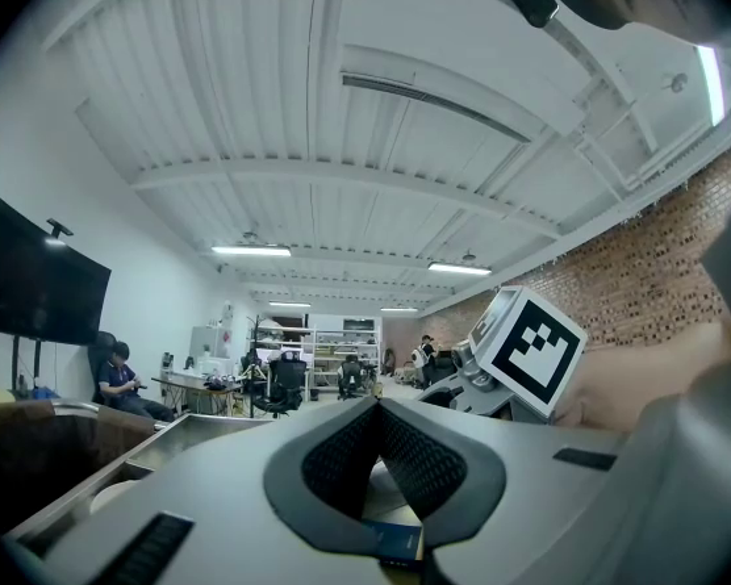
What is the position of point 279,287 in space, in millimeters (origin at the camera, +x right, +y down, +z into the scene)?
(-2061, -131, 4597)

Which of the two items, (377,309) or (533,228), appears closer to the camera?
(533,228)

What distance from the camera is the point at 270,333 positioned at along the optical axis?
4.89m

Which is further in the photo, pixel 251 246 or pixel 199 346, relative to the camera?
pixel 199 346

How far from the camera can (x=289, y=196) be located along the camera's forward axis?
226.2cm

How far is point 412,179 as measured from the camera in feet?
6.52

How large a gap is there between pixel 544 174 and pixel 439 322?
4.11 metres

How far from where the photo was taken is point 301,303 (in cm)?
470.2

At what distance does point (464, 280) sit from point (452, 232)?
82.72 inches

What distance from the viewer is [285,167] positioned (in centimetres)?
172.1

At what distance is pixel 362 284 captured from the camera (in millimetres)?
4653

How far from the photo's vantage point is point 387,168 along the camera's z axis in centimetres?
190.8

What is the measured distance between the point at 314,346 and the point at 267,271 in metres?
2.02

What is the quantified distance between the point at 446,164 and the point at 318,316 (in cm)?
388.4

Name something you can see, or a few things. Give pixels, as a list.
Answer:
- book (395, 542)

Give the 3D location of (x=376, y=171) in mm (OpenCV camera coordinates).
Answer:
(102, -1280, 1917)

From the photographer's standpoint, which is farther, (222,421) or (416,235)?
(416,235)

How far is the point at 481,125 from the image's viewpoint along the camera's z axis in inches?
50.47
